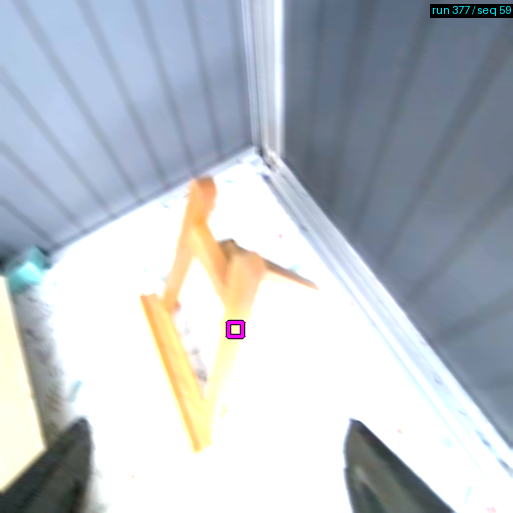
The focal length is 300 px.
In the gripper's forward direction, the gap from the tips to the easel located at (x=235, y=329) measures 11.7 cm.
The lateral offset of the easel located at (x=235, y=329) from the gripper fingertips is 0.9 cm to the right.
